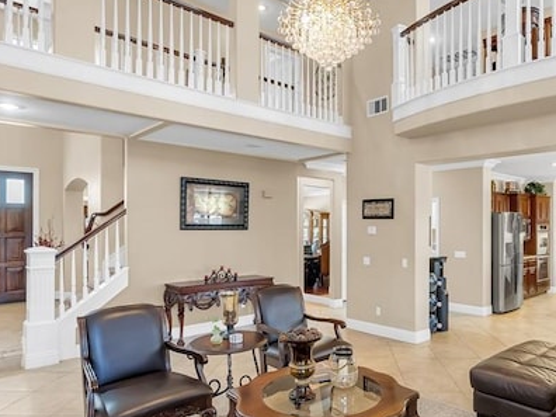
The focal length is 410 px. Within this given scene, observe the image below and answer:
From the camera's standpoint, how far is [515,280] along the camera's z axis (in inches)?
281

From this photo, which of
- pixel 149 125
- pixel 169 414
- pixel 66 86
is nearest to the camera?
pixel 169 414

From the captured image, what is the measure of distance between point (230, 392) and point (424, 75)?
4.24 meters

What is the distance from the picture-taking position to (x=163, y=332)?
3162 mm

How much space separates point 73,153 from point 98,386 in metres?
5.96

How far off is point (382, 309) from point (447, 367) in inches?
59.9

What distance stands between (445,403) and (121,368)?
2623mm

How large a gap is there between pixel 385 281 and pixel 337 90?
2914 millimetres

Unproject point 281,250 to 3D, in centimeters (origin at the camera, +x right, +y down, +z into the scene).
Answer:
(10, 73, 709)

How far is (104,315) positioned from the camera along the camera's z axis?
9.98 feet

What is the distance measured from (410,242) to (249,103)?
2730mm

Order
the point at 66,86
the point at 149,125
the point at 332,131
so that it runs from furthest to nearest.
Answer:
1. the point at 332,131
2. the point at 149,125
3. the point at 66,86

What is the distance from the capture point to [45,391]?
4.00 metres

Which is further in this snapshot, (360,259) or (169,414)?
(360,259)

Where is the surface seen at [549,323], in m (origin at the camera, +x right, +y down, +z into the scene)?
(4.39, 1.85, 6.06)

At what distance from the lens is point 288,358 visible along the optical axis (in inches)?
132

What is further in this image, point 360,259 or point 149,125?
point 360,259

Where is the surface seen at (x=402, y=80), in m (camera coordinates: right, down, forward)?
(1.62, -1.63, 5.29)

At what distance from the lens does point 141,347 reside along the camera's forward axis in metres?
3.05

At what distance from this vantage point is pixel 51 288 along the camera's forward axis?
4827 mm

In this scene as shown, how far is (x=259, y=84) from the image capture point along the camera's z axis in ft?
17.4

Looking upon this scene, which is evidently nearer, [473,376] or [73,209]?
[473,376]

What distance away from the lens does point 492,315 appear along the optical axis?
22.2 feet
